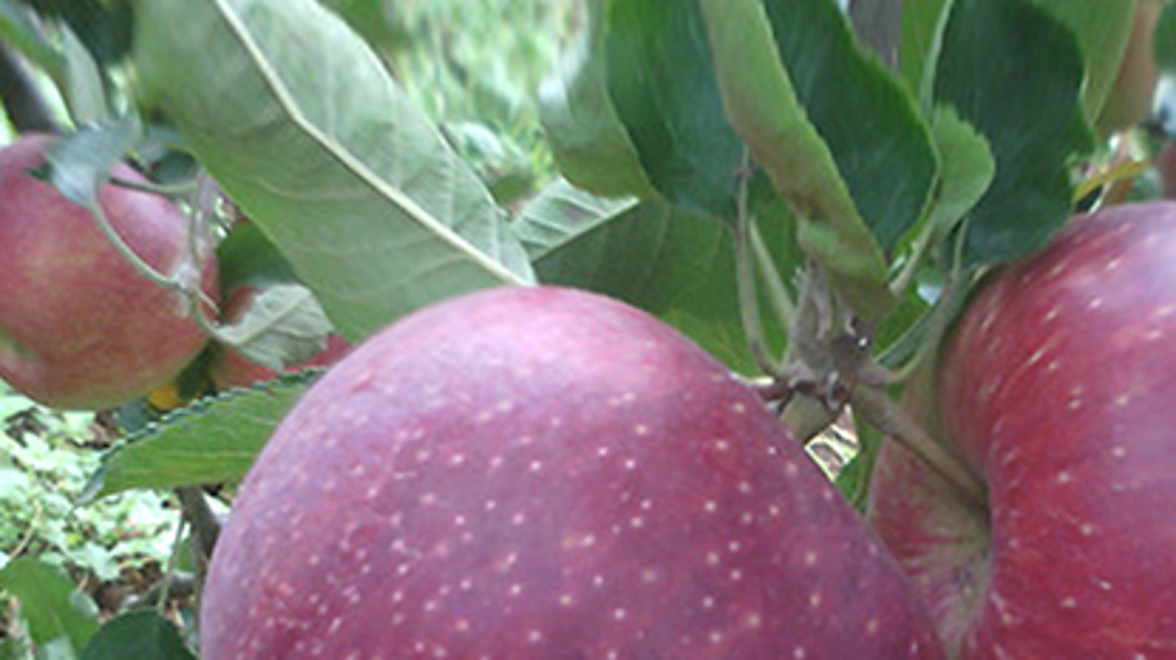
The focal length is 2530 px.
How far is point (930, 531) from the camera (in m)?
0.29
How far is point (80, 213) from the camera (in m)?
0.42
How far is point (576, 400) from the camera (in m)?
0.25
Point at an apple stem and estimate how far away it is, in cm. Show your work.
Pixel: (916, 440)
Edges: (854, 383), (990, 505)
Span in pixels = sqrt((990 - 854)^2 + (505 - 383)^2) = 183 px
Actual span: about 2.0 cm
Depth = focal length * actual span / span in pixels = 2530 * 2.0 / 183 = 27.7 cm
